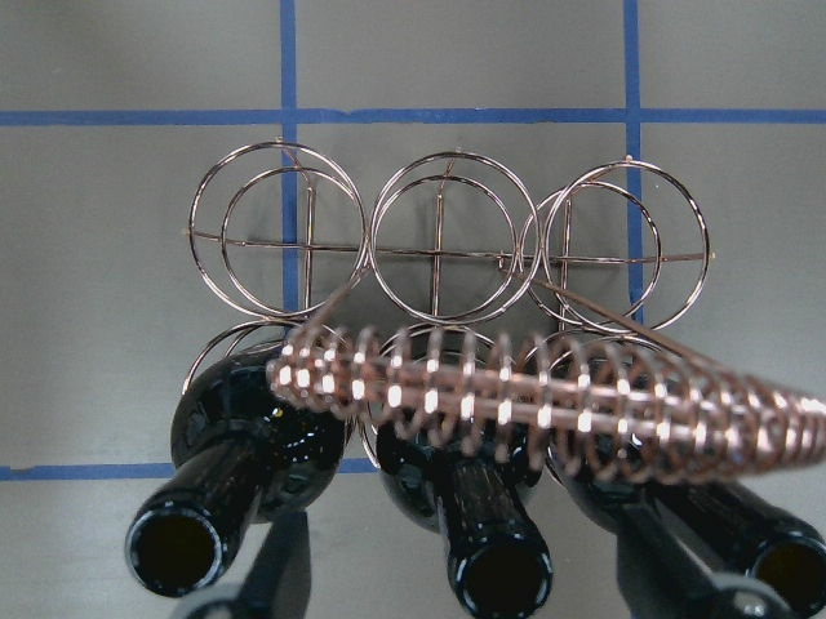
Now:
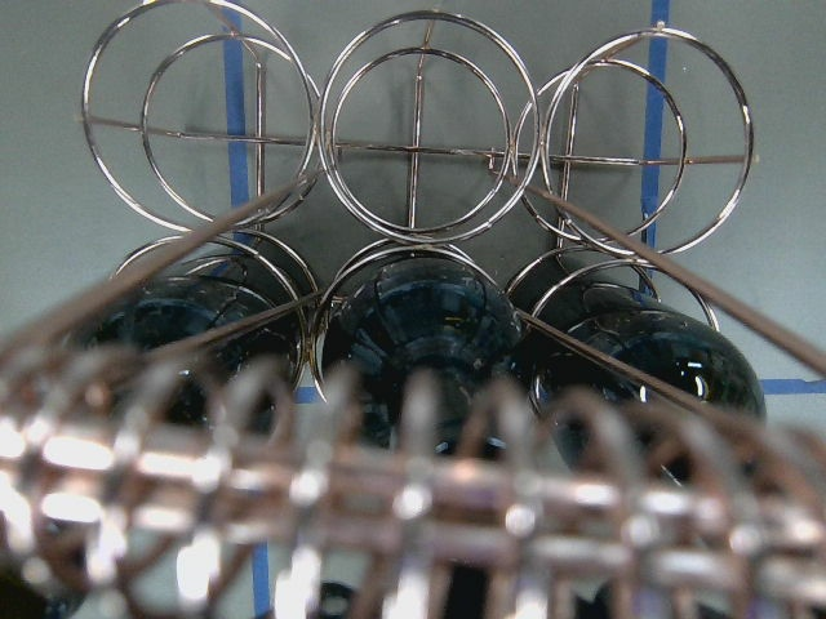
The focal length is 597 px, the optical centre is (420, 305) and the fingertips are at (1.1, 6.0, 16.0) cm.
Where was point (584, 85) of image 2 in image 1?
[575, 201]
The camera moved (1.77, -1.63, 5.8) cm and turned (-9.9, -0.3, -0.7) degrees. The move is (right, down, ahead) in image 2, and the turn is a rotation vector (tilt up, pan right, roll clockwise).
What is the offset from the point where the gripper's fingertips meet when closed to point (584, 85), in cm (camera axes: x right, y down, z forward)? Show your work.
In image 1: (575, 201)
Lens distortion: small
With the camera's turn undone = (575, 201) rotated by (9.9, 0.3, 0.7) degrees = (588, 92)
Disparity in y = 92 - 85 = 7 px, too small to triangulate
Depth ≈ 33.7 cm
Right of the camera = (x - centre x) · depth / focal length = (584 - 420) · 33.7 / 597 = 9.3 cm
Down from the camera = (y - centre y) · depth / focal length = (85 - 305) · 33.7 / 597 = -12.4 cm
From the fingertips = (right, down, depth) - fingertips = (9.3, -12.4, 33.7) - (1.1, 6.0, 16.0) = (8.2, -18.4, 17.7) cm
Would closing now pinch that exact spot? no
